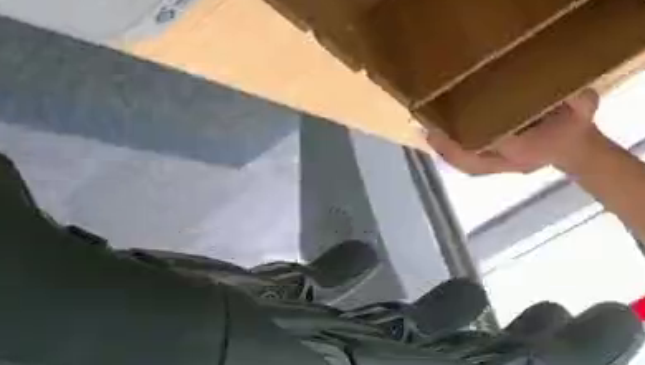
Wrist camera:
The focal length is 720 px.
Work out how far the spot at [146, 225] is from the camera's viewpoint. Measure in feet. about 8.2 feet
The spot at [103, 111] is how far from the spot at [186, 169], in feet? about 1.5 feet
how far apart the spot at [513, 251] and the spot at [286, 152]
Measure in feet. about 6.8 feet
From the camera, how far is the spot at [286, 152], in feet? about 7.6 feet
I wonder if the spot at [422, 90] is further away from the camera than the spot at [103, 111]. True or false? false
